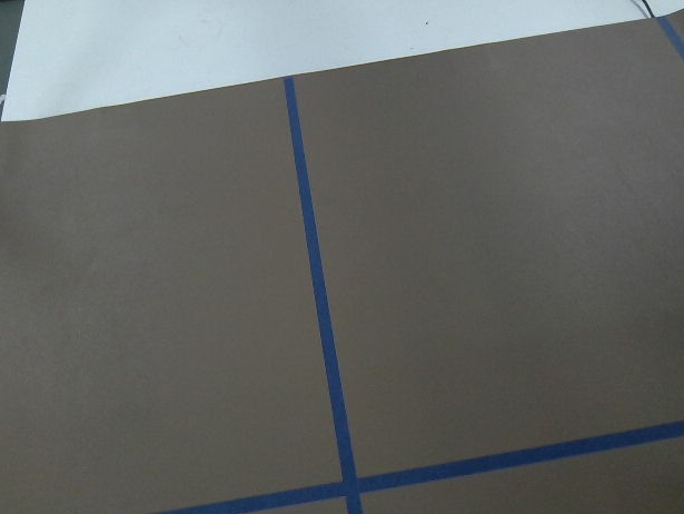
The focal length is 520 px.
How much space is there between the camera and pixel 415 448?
14.39 inches

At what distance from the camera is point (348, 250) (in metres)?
0.442

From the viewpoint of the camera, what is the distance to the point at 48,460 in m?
0.378

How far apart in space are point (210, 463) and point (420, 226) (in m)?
0.251

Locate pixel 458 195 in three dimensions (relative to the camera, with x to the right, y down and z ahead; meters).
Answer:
(0.104, -0.055, 0.461)

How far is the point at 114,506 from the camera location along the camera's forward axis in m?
0.361

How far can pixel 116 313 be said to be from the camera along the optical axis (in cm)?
42.9

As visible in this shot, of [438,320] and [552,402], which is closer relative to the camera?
[552,402]

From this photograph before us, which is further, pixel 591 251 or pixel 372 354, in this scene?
pixel 591 251

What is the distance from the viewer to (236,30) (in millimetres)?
731

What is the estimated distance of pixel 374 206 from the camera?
461 millimetres

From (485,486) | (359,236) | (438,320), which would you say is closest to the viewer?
(485,486)

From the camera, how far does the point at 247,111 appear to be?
52.2cm

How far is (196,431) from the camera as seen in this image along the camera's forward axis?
0.381 metres

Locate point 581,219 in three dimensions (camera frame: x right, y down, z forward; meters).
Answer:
(0.204, -0.032, 0.442)

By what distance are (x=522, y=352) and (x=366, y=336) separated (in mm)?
119

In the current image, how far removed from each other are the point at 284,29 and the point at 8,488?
2.048ft

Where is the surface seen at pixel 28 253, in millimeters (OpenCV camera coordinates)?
(-280, -3, 461)

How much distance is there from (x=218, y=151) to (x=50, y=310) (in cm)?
20.5

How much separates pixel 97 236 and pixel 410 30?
0.493 metres

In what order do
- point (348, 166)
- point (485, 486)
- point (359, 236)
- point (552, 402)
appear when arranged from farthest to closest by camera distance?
point (348, 166)
point (359, 236)
point (552, 402)
point (485, 486)

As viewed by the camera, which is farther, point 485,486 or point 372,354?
point 372,354

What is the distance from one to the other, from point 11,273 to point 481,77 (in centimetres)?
47.8
